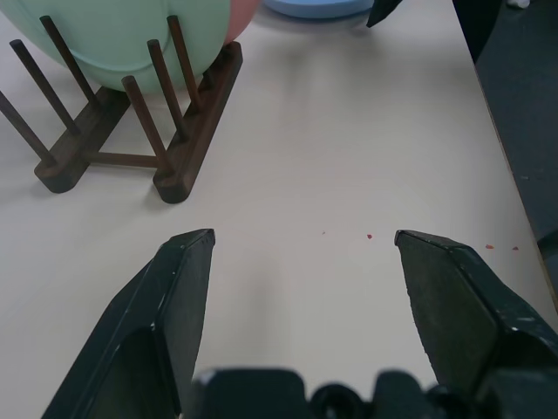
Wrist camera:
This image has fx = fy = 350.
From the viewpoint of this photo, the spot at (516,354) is 6.1 centimeters away.
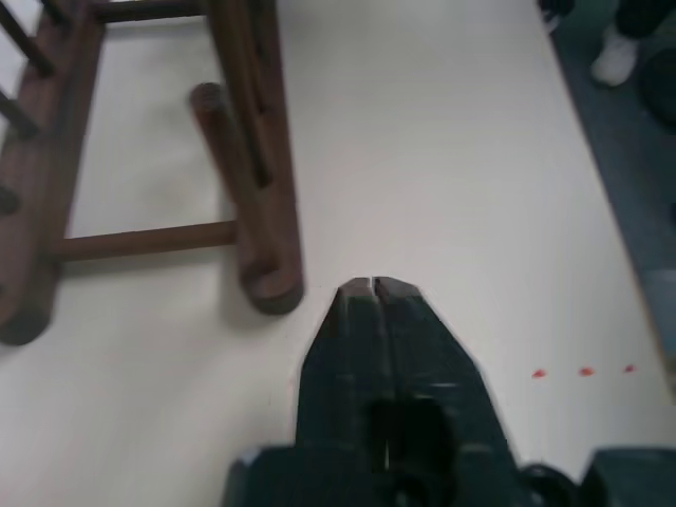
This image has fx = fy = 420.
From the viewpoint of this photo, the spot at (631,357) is 15.2 centimeters away.
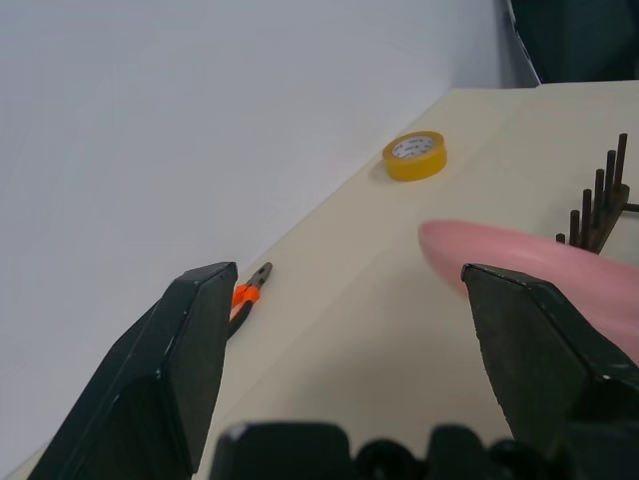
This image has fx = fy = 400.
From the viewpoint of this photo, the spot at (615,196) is 44.0 centimeters away.
